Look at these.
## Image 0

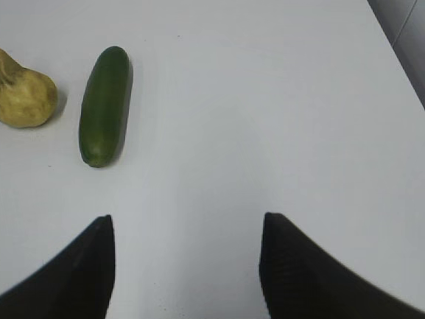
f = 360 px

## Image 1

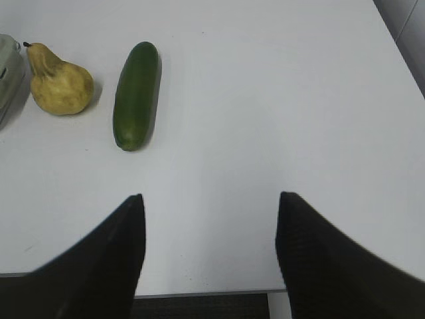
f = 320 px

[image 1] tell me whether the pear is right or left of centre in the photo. left
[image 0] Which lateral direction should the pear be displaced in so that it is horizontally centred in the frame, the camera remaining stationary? right
